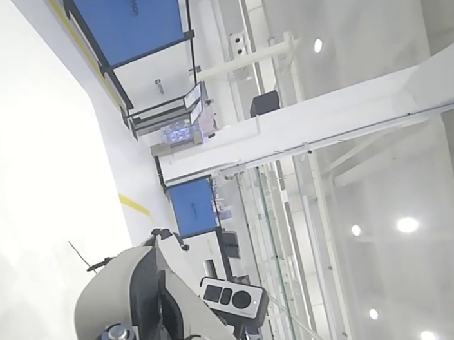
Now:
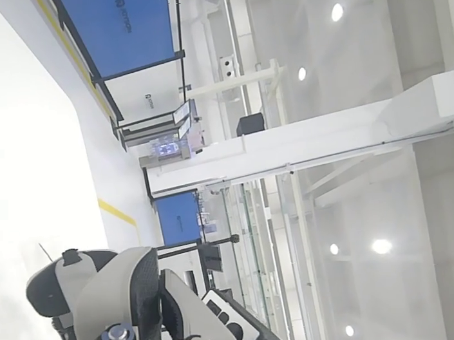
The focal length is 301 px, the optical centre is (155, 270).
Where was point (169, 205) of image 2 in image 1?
[183, 192]
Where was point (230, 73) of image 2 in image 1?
[241, 51]
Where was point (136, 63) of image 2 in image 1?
[144, 47]
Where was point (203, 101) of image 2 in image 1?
[213, 82]
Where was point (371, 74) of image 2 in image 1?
[393, 43]
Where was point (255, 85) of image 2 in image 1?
[269, 62]
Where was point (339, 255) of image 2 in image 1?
[361, 237]
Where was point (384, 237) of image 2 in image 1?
[410, 215]
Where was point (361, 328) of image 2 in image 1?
[386, 311]
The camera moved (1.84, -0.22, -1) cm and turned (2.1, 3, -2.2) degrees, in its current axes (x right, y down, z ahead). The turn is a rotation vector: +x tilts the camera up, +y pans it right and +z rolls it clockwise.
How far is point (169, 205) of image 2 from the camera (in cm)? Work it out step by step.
Same point in image 1: (183, 192)
Lens distortion: small
Corrected for the turn = (183, 192) rotated by (-2.1, -3, 2.2) degrees = (170, 205)
Shift in x = 170 − 169 = 1 px, too small to triangulate
Estimated depth ≈ 414.8 cm
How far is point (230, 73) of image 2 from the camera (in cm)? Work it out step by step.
Same point in image 1: (241, 51)
Lens distortion: too large to triangulate
Estimated depth ≈ 403.8 cm
